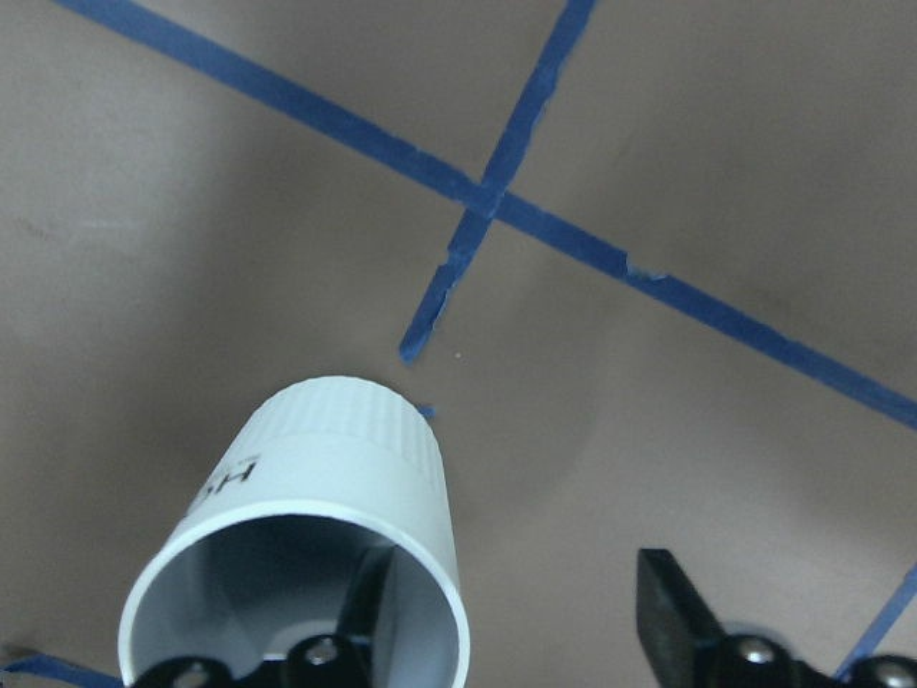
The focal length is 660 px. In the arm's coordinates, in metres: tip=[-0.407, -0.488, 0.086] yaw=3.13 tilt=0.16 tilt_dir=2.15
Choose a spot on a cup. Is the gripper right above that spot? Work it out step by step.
Cup: at (335, 459)
Going straight down, the gripper lands at: (473, 437)
Gap right in the image ~ -0.044 m
Gap up in the image ~ 0.024 m (as if seen from straight overhead; perspective puts the point's pixel below the landing spot)
Image right, in the arm's axes = (cos(yaw), sin(yaw)) = (cos(3.13), sin(3.13)) = (-1.000, 0.012)
Image up, in the arm's axes = (-sin(yaw), cos(yaw)) = (-0.012, -1.000)
Move = gap right * image right + gap up * image up = -0.044 * (-1.000, 0.012) + 0.024 * (-0.012, -1.000) = (0.044, -0.025) m
Target = tip + move = (-0.407, -0.488) + (0.044, -0.025) = (-0.363, -0.513) m
Length of the move = sqrt(0.044**2 + (-0.025)**2) = 0.051 m
Lined up (within 0.02 m)? 0.051 >= 0.02, so no
